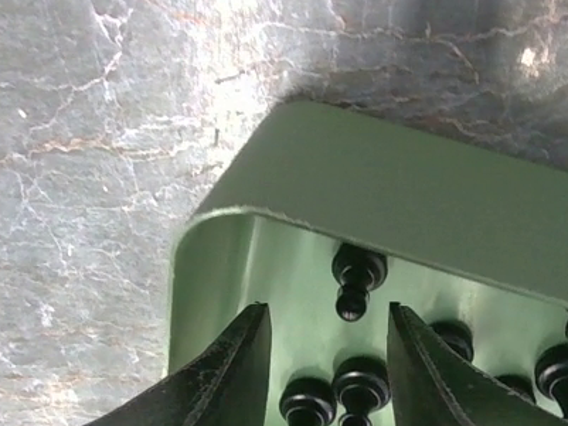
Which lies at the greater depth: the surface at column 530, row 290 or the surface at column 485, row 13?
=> surface at column 485, row 13
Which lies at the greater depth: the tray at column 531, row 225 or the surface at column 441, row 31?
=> surface at column 441, row 31
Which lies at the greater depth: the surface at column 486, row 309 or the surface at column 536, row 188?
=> surface at column 486, row 309
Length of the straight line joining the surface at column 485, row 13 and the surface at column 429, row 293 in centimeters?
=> 7.8
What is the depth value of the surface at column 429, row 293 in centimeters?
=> 17.2
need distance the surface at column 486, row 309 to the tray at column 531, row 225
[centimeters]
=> 6.1
